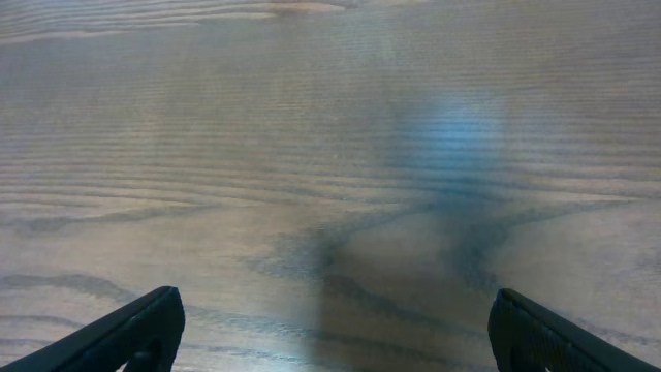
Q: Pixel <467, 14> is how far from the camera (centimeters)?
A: 26.3
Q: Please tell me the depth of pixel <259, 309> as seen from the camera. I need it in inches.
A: 7.7
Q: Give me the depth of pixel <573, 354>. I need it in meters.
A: 0.063
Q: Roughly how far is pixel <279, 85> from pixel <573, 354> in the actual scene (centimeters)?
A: 24.5
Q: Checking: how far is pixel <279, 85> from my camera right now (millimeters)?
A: 263
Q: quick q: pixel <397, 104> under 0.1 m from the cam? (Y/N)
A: N
